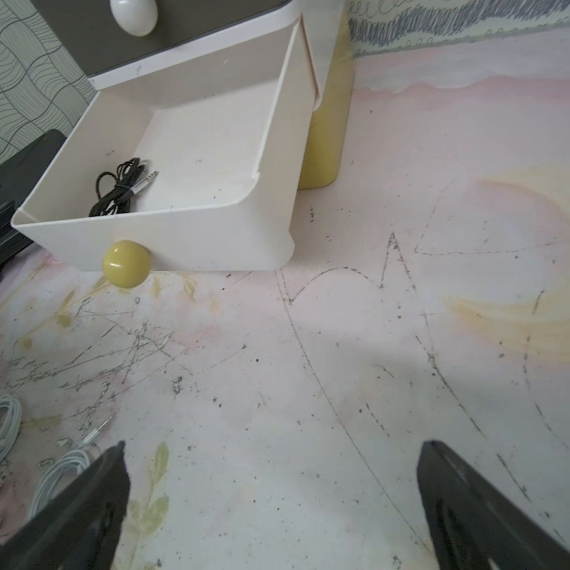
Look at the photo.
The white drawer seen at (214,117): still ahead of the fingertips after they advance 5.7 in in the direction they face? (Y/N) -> Y.
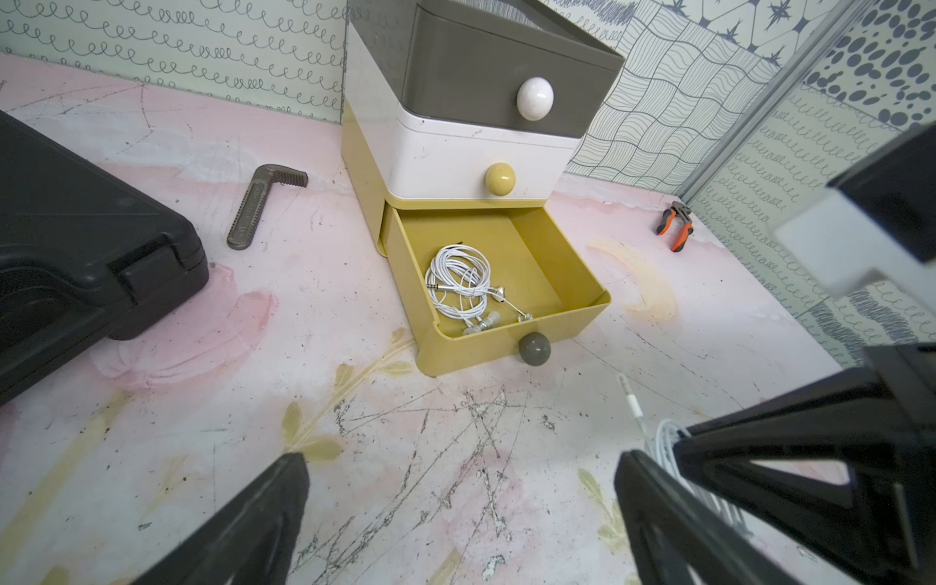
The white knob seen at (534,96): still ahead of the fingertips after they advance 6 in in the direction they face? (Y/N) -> Y.
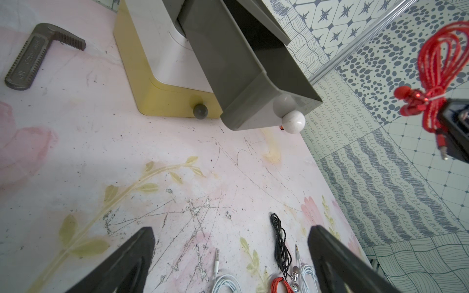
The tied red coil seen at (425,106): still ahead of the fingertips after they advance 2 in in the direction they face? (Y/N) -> Y.
